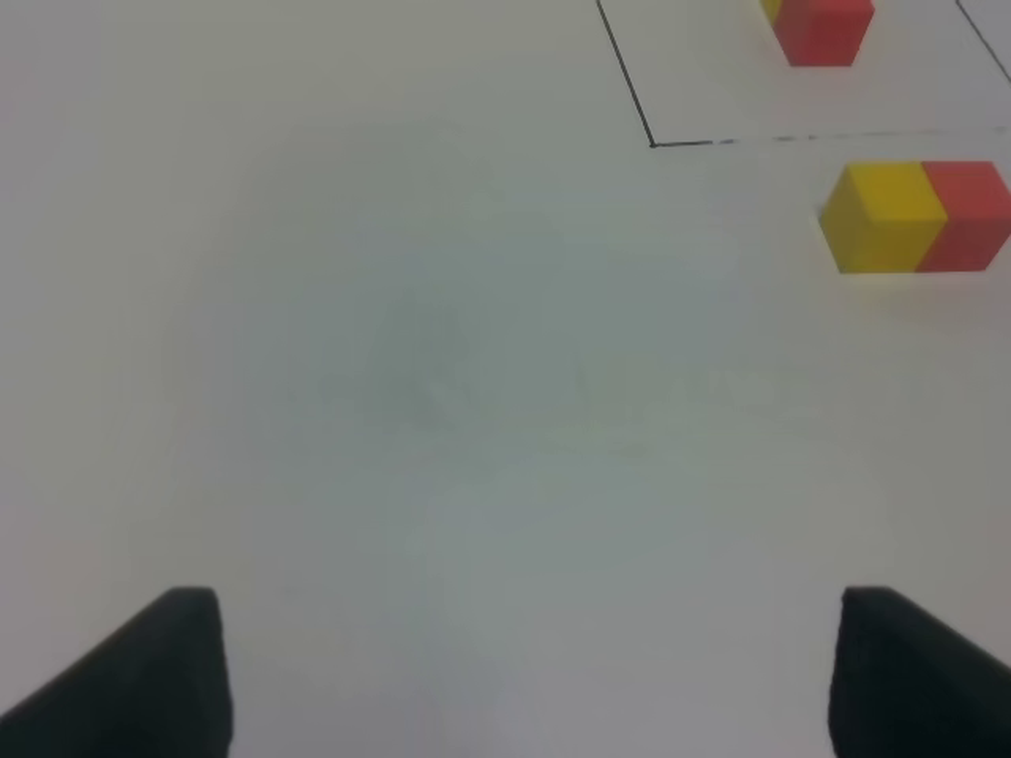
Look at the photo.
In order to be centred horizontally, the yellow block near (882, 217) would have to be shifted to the left.
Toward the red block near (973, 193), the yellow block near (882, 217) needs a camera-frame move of 4.8cm right, 1.3cm up and 1.1cm forward.
